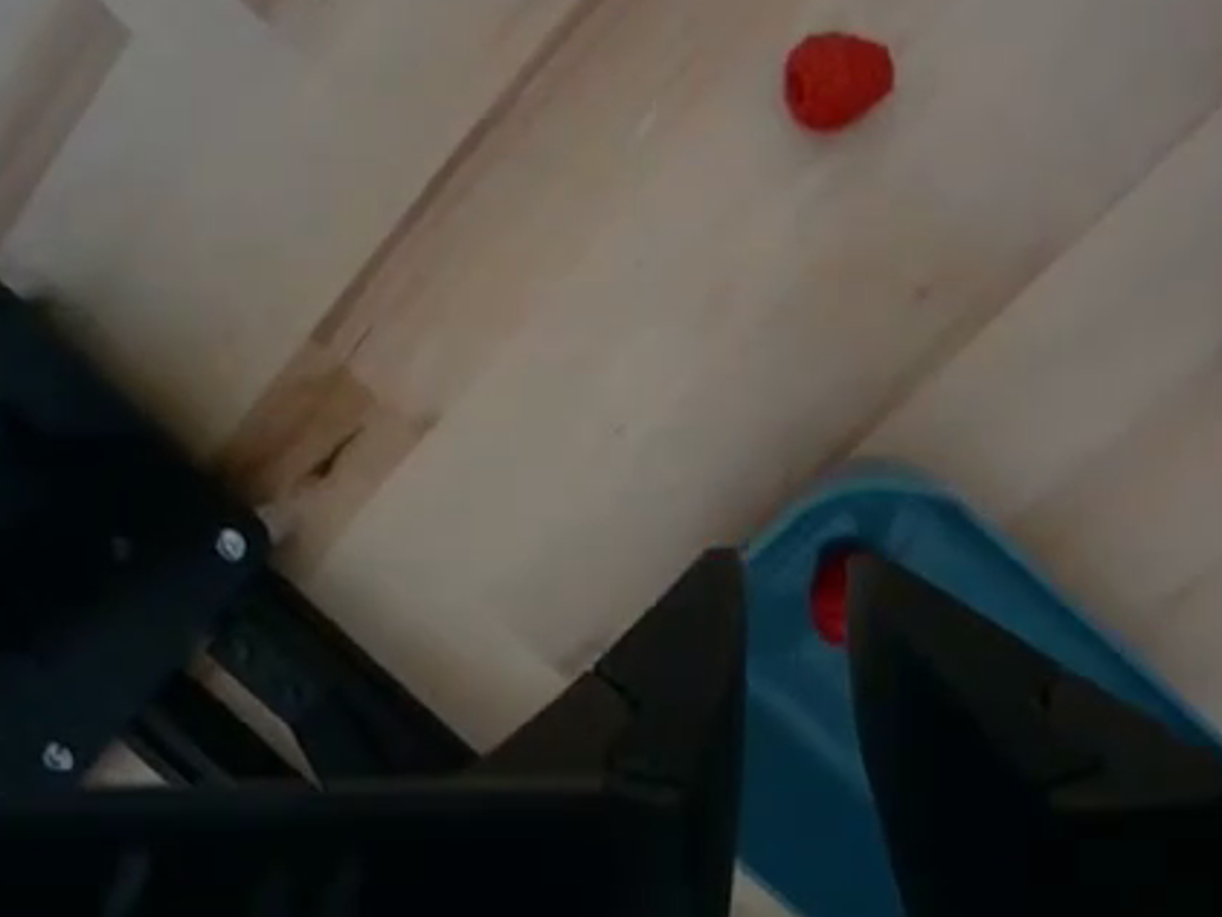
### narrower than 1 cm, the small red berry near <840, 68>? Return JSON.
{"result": false}

